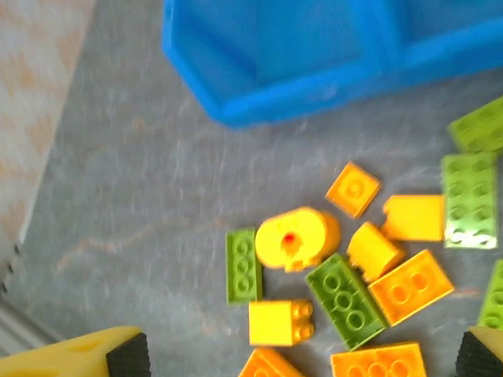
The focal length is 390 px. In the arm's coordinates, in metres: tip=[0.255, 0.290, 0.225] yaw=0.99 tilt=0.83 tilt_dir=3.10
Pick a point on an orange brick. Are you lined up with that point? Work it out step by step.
Orange brick: pixel (380, 370)
Going straight down, the gripper lands at: (446, 309)
Error right in the image ~ -0.043 m
Error up in the image ~ -0.042 m
Image right, in the arm's axes = (cos(yaw), sin(yaw)) = (cos(0.99), sin(0.99)) = (0.549, 0.836)
Image up, in the arm's axes = (-sin(yaw), cos(yaw)) = (-0.836, 0.549)
Move = error right * image right + error up * image up = -0.043 * (0.549, 0.836) + (-0.042) * (-0.836, 0.549) = (0.012, -0.059) m
Target = tip + move = (0.255, 0.290) + (0.012, -0.059) = (0.267, 0.231) m
Distance to move = sqrt(0.012**2 + (-0.059)**2) = 0.060 m
Lined up (within 0.02 m)? 0.060 >= 0.02, so no
